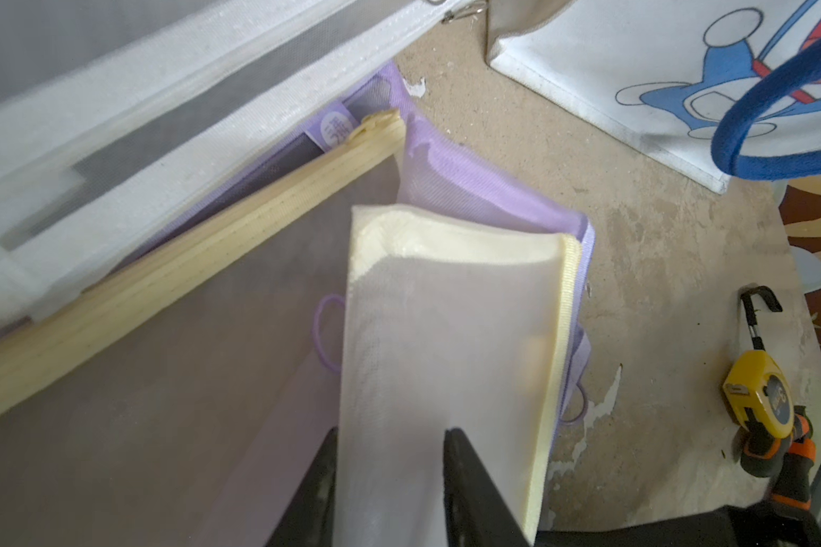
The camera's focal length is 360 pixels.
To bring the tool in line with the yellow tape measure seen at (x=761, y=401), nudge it right.
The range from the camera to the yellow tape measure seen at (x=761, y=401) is 27 centimeters.
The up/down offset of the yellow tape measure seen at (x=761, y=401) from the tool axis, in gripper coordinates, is 13 centimeters down.
